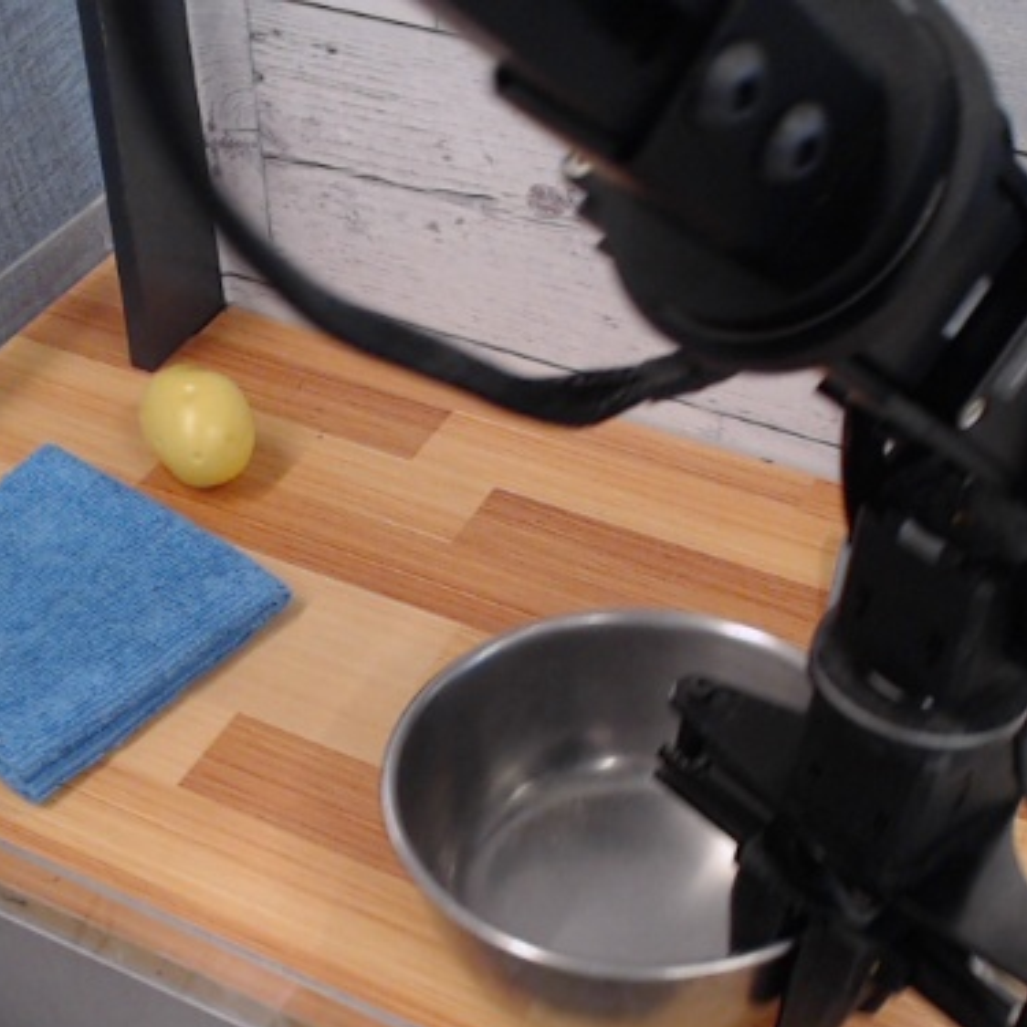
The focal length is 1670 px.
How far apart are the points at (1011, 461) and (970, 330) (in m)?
0.02
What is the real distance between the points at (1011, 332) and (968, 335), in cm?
0.6
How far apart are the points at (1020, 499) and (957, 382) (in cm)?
3.2
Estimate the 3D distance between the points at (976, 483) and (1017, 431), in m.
0.009
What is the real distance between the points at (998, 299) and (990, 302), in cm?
0.1
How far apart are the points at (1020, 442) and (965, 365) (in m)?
0.02
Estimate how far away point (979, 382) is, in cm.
22.4
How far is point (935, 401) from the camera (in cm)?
22.7
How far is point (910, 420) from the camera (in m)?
0.22
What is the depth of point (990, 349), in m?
0.22
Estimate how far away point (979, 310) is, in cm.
22.1
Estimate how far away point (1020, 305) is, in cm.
22.2
